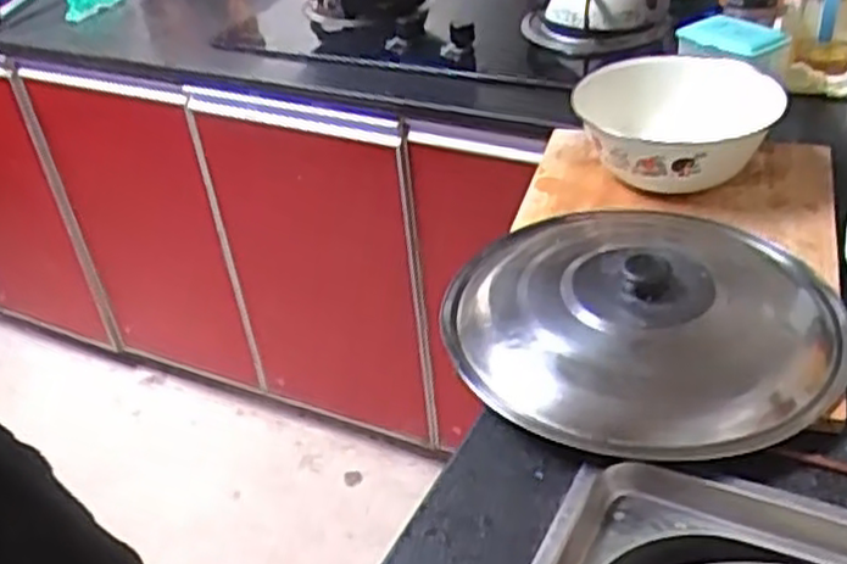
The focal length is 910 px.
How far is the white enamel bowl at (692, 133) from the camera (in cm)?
99.6
